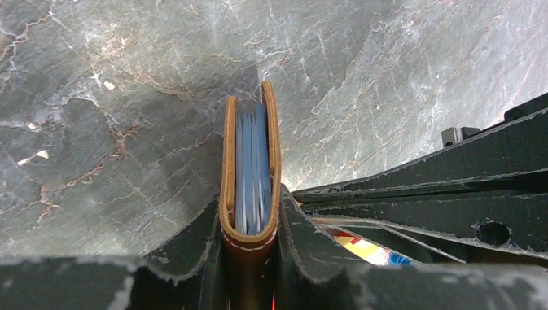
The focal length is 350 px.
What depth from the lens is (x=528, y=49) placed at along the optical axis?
37.3 cm

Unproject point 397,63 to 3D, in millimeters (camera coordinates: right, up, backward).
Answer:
(79, 58, -227)

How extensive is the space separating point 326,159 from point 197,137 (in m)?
0.091

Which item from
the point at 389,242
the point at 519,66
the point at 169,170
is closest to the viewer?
the point at 169,170

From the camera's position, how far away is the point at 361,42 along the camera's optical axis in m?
0.197

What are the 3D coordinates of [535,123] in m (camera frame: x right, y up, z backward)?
(0.083, 0.010, -0.115)

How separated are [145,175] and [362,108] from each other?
137 millimetres

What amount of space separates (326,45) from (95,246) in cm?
14.1

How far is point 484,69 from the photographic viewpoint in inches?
12.50

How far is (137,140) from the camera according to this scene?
0.131m

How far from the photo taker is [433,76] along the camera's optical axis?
26.2cm

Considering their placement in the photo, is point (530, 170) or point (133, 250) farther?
point (133, 250)

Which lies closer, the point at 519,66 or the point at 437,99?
the point at 437,99

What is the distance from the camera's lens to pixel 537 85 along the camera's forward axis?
43.1cm

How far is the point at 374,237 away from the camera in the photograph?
17.0cm

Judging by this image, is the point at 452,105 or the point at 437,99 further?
the point at 452,105

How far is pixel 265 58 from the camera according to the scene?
0.157 m

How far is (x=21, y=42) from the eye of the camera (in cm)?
9.8

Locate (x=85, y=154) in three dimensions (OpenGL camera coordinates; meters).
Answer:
(-0.067, 0.000, -0.120)

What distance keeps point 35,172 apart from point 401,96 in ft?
0.704

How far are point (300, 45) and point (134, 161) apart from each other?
0.306 ft

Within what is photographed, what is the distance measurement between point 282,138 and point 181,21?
0.078 m

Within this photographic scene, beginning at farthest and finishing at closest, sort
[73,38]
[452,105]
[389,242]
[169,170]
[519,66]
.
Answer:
1. [519,66]
2. [452,105]
3. [389,242]
4. [169,170]
5. [73,38]
